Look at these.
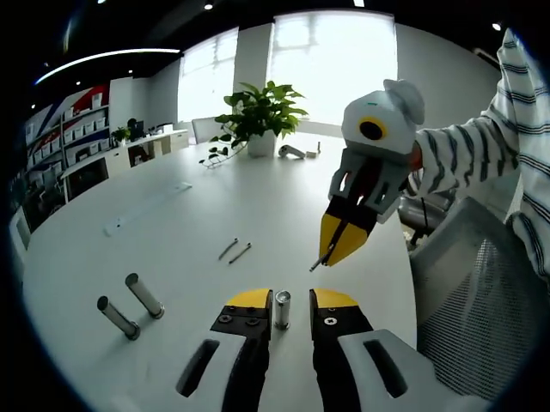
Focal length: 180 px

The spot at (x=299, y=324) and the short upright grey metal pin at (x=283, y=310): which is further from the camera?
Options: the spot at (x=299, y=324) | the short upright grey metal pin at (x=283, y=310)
the spot at (x=299, y=324)
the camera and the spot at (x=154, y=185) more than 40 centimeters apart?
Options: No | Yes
Yes
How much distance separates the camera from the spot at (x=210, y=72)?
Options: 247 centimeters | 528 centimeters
247 centimeters
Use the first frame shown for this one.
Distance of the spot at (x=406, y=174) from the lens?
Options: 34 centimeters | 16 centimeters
16 centimeters
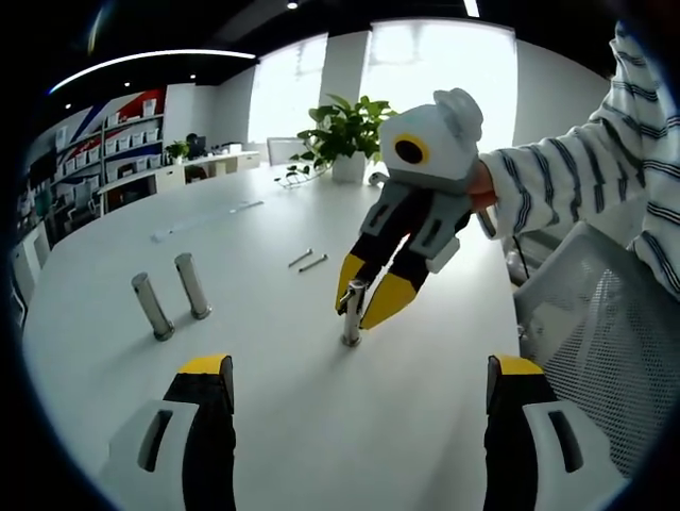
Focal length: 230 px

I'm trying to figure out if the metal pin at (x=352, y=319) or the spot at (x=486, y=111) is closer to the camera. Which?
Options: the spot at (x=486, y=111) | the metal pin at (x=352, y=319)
the metal pin at (x=352, y=319)
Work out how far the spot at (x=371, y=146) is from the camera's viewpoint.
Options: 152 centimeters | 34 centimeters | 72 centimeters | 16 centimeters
72 centimeters
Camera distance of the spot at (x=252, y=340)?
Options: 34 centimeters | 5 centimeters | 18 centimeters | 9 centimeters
18 centimeters
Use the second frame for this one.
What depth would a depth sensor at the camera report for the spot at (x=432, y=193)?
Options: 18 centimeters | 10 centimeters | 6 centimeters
18 centimeters
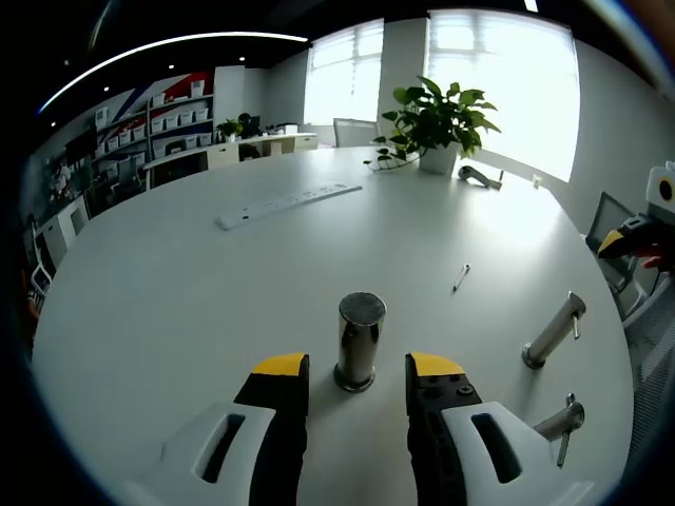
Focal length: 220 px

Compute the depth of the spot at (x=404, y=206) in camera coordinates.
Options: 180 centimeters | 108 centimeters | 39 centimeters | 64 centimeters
39 centimeters
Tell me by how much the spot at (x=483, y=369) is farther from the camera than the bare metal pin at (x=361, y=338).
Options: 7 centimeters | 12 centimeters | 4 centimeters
4 centimeters
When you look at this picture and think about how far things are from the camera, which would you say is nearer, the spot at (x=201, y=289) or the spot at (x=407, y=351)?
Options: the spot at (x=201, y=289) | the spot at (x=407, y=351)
the spot at (x=407, y=351)
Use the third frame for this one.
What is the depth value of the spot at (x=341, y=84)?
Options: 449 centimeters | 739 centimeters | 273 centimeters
273 centimeters
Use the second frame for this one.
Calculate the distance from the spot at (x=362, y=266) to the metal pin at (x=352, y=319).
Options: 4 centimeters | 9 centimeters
4 centimeters
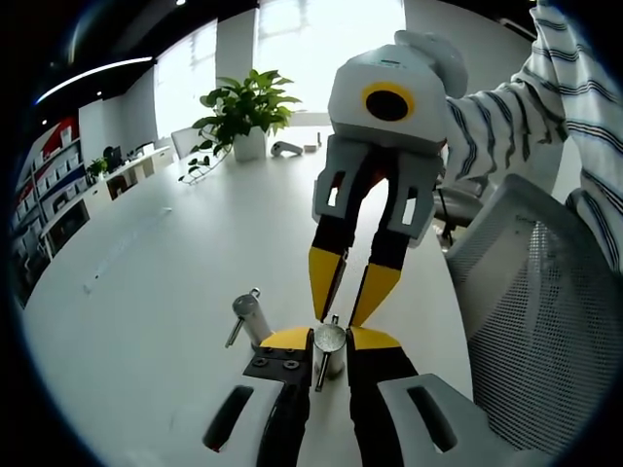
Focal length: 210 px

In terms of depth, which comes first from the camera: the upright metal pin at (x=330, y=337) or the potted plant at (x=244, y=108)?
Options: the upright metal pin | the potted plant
the upright metal pin
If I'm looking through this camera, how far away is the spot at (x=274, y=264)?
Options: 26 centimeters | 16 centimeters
26 centimeters
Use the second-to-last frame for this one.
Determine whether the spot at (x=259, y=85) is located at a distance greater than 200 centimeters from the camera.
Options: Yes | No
Yes
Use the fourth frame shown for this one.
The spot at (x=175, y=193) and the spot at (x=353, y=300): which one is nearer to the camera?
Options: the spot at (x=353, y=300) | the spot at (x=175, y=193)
the spot at (x=353, y=300)
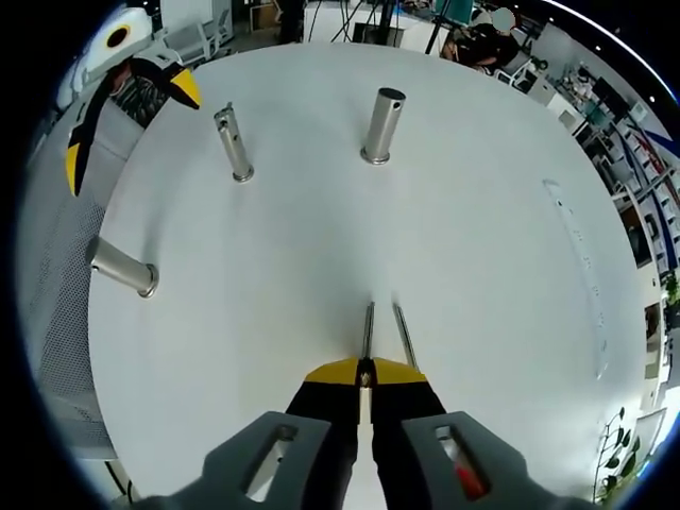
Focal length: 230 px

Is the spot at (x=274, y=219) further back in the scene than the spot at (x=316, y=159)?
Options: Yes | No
No
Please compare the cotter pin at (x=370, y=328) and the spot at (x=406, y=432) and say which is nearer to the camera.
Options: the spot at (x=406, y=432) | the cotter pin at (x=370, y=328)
the spot at (x=406, y=432)
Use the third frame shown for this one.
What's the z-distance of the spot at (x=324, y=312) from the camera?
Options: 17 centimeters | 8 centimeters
17 centimeters
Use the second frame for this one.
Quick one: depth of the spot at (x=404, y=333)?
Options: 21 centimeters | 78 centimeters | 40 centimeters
21 centimeters
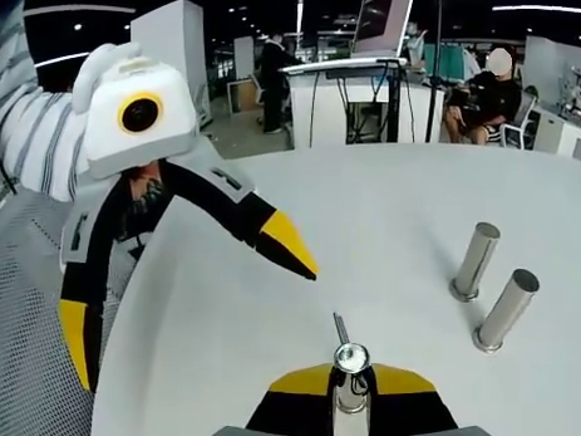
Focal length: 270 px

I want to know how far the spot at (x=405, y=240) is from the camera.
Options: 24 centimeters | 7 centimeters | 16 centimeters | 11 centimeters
24 centimeters
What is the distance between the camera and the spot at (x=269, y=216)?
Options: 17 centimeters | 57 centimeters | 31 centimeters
17 centimeters
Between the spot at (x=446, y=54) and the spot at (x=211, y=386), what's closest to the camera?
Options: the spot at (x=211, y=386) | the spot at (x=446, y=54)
the spot at (x=211, y=386)
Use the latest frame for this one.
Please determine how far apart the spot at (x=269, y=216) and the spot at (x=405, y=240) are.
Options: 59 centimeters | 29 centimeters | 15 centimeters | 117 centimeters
15 centimeters
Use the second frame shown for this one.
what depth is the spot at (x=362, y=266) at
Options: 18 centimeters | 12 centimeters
18 centimeters
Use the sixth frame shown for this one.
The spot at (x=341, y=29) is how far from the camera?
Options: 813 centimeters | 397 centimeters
397 centimeters
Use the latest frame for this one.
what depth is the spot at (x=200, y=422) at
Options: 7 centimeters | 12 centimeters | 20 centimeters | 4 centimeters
12 centimeters
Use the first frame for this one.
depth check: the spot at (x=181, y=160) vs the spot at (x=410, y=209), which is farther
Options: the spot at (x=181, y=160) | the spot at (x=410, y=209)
the spot at (x=410, y=209)
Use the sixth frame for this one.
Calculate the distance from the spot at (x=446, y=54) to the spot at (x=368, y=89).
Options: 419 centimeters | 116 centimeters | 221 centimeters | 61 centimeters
61 centimeters
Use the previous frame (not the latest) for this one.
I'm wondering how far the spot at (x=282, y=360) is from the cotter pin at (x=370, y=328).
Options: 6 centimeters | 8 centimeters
6 centimeters
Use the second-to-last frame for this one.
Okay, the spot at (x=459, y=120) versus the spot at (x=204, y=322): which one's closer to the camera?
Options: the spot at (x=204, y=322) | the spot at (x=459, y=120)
the spot at (x=204, y=322)
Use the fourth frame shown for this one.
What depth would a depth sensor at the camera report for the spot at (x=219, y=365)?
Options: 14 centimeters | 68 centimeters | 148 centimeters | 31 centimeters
14 centimeters
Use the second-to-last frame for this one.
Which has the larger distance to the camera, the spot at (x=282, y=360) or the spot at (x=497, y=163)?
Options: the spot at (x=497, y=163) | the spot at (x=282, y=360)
the spot at (x=497, y=163)
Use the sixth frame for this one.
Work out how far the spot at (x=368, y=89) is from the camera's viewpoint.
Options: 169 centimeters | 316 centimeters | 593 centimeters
169 centimeters
